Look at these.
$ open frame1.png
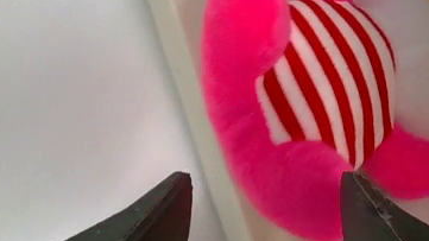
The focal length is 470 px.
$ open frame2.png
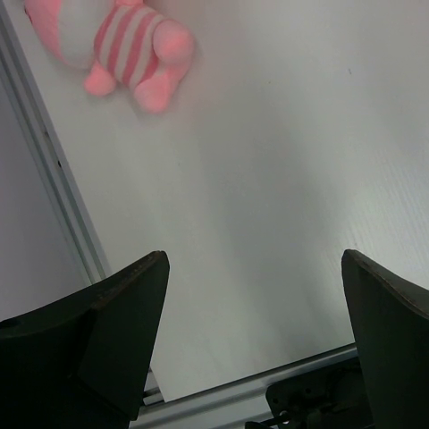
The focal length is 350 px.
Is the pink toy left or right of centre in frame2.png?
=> left
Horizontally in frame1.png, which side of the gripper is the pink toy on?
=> right
